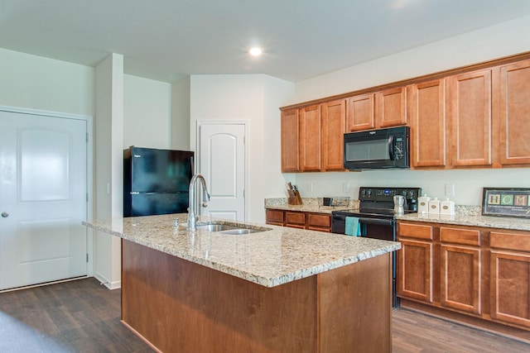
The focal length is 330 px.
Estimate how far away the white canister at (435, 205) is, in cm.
332.0
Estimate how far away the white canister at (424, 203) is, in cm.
336.9
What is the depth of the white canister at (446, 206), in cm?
323.4
